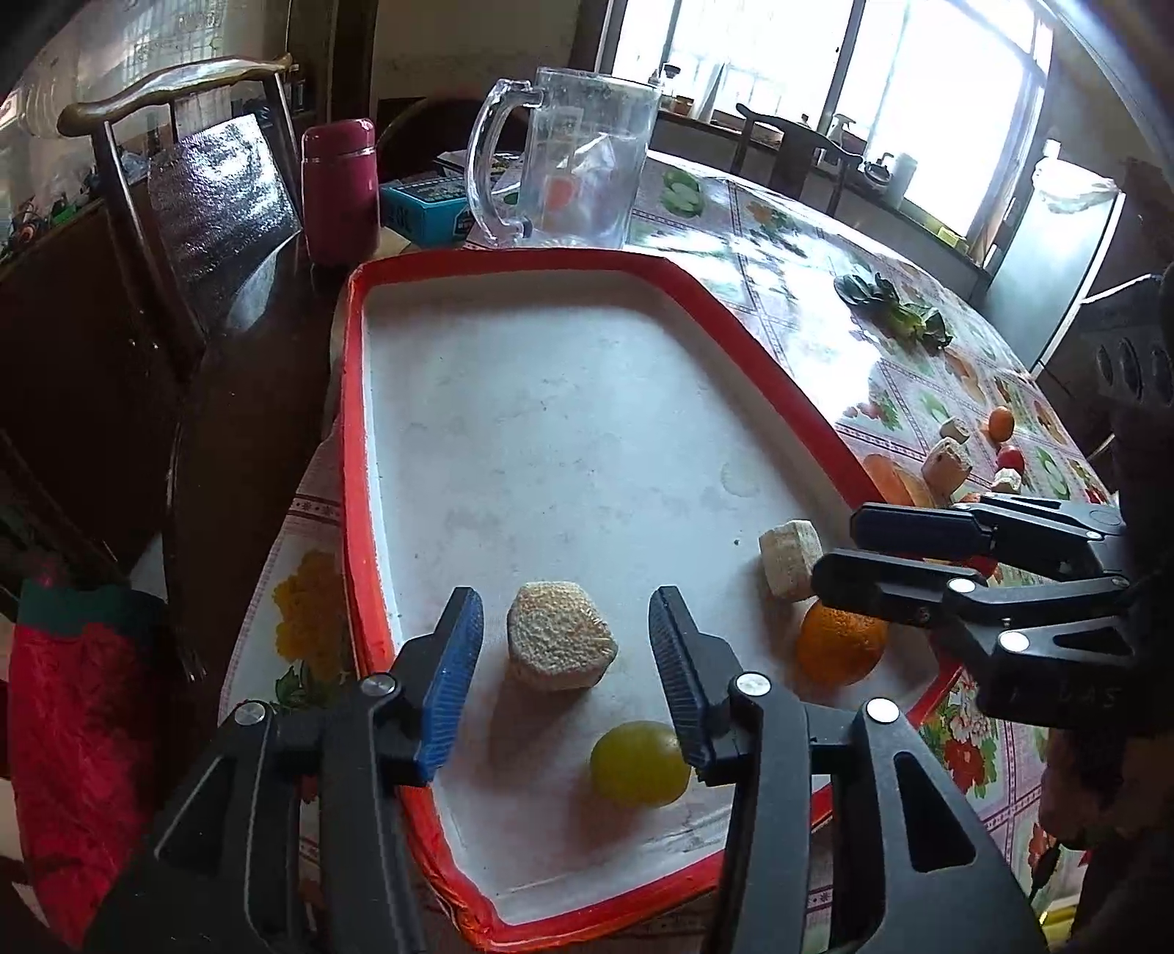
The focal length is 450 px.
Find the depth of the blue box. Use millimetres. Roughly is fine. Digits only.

282

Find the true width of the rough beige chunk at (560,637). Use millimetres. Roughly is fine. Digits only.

26

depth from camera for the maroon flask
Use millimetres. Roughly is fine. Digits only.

284

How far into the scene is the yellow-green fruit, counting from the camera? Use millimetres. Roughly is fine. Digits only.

98

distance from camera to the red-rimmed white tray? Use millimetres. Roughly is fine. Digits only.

152

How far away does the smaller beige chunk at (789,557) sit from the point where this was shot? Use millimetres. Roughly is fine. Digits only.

150

